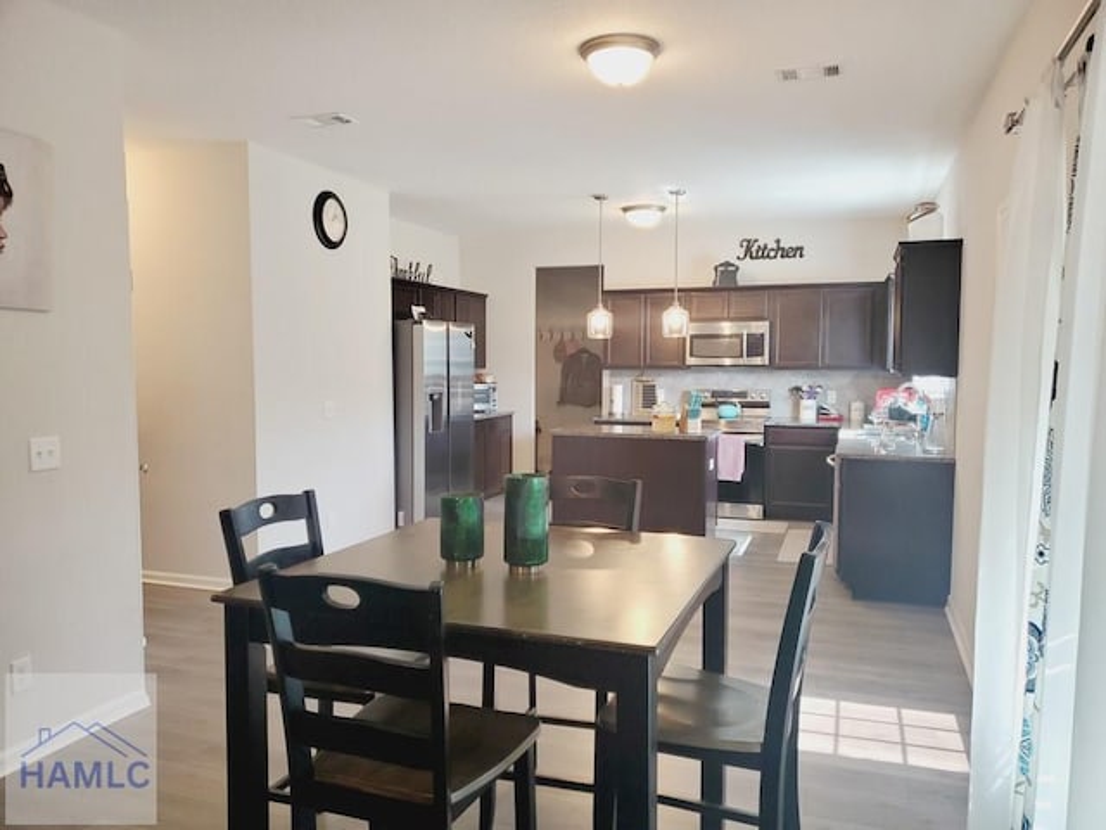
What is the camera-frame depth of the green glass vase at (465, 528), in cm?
230.9
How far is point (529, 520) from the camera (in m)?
2.24
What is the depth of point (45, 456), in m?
3.00
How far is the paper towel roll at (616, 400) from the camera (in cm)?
820.3
